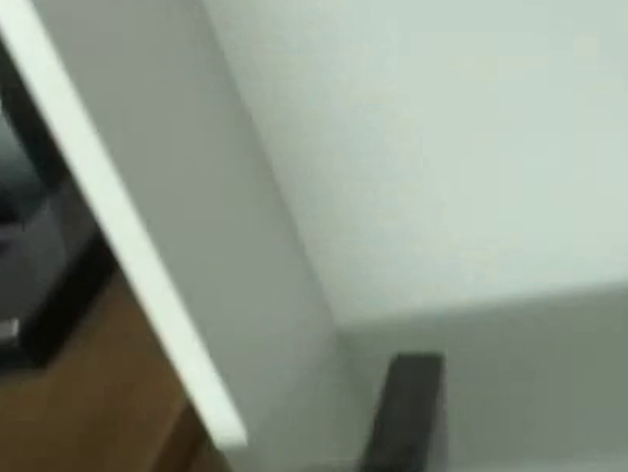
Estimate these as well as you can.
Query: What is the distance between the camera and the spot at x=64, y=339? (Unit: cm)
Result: 55.5 cm
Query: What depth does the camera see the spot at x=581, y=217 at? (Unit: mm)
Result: 423 mm
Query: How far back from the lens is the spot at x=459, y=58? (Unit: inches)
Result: 16.0 in
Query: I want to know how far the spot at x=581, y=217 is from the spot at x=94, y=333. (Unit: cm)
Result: 24.2 cm
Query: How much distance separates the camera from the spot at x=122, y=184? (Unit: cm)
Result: 36.5 cm
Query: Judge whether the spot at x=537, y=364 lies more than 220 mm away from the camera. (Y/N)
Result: Y
